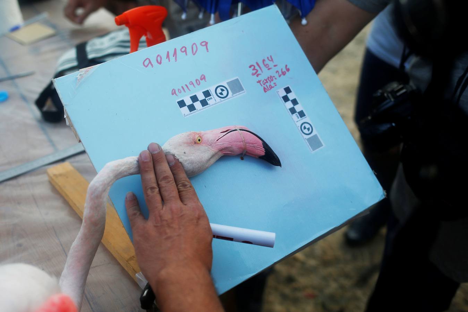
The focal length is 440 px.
- How far from the camera would you say the orange spray bottle at [144, 25] is? A rough figure will do. Don't use digits.
- Eighty-two centimetres
- The white pen at [243, 235] — depth? A rough figure will do. Don't use digits.
- Sixty-five centimetres
- Tell me the distance from the viewpoint to the wooden plank at [112, 219]. A rough figure will do. Don't use digits.
- Eighty centimetres
- depth of the spot at pixel [449, 202]
A rough figure will do. Don't use digits.
- Seventy-five centimetres
